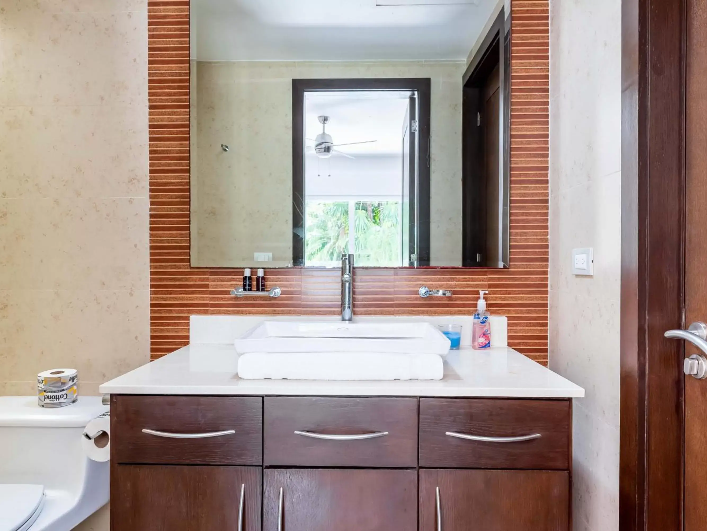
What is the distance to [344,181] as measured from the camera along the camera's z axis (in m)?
1.57

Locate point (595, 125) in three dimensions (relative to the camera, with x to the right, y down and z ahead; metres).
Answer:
(0.68, -0.39, 1.21)

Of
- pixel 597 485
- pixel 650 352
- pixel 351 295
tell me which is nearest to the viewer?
pixel 650 352

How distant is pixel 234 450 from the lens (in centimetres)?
105

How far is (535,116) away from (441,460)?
1228 mm

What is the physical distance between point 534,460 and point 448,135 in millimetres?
1102

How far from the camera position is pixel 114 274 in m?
1.58

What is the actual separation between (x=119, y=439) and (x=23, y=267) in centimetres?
93

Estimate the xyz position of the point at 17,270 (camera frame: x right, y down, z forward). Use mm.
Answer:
(-1268, 18, 1576)

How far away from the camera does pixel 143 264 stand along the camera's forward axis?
5.19 ft

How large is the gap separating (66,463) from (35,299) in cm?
62

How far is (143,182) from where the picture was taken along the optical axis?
157 centimetres

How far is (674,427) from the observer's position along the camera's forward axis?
99 cm

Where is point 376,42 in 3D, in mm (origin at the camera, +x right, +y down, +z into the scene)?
(85, -820, 1557)

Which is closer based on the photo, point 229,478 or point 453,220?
point 229,478

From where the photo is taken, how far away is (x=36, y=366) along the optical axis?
1588 millimetres

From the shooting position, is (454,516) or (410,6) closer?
(454,516)

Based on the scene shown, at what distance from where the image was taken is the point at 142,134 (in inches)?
61.8

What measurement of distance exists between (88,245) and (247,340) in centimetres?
86

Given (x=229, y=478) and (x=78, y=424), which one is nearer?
(x=229, y=478)

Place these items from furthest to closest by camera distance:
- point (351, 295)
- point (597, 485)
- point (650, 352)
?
point (351, 295) → point (597, 485) → point (650, 352)

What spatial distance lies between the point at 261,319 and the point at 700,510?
4.33 feet

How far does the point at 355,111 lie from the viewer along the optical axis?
1.56 meters
